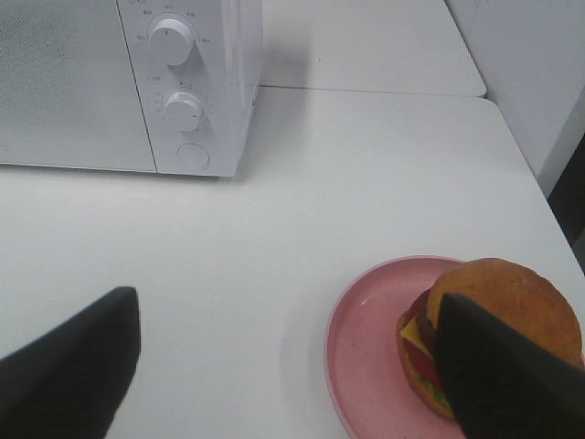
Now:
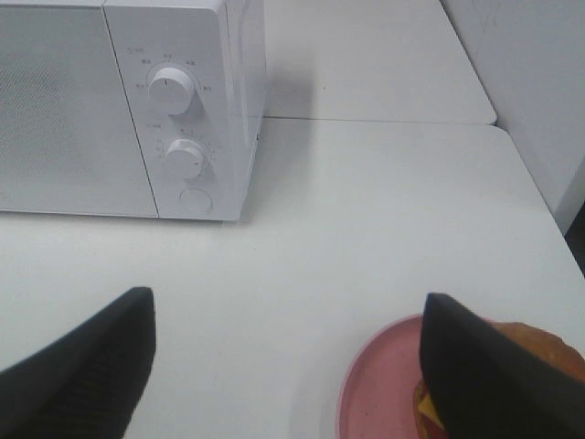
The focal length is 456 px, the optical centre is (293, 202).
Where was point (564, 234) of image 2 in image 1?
[547, 197]
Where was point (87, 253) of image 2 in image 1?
[88, 205]
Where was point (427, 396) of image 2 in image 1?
[410, 323]
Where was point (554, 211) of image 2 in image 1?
[537, 175]
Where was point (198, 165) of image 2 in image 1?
[196, 117]
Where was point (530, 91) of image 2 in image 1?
[518, 61]
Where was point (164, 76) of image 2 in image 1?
[165, 26]
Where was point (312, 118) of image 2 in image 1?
[307, 88]
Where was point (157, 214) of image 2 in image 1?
[156, 169]
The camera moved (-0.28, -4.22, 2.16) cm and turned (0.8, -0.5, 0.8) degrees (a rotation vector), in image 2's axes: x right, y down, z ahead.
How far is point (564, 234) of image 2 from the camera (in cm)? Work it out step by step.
Match in image 1: (547, 197)
Lens distortion: small
With the camera's turn undone = (547, 197) rotated by (-0.8, 0.5, -0.8) degrees = (552, 200)
Shift in y = 200 - 234 = -34 px
Pixels from centre = 200 - 202 = -2 px
Depth = (focal length · move down - pixels from centre · move ahead) / shift = (456 · (-4.22) - (-2) · 2.16) / (-34) = (-1924.32 - (-4.32)) / (-34) = -1920 / (-34) = 56.5 cm
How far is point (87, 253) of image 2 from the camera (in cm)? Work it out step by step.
Match in image 1: (88, 205)
Lens distortion: small
With the camera's turn undone = (88, 205) rotated by (-0.8, 0.5, -0.8) degrees = (93, 214)
Shift in y = 214 - 253 = -39 px
Pixels from centre = 214 - 202 = 12 px
Depth = (focal length · move down - pixels from centre · move ahead) / shift = (456 · (-4.22) - 12 · 2.16) / (-39) = (-1924.32 - 25.92) / (-39) = -1950.24 / (-39) = 50.0 cm
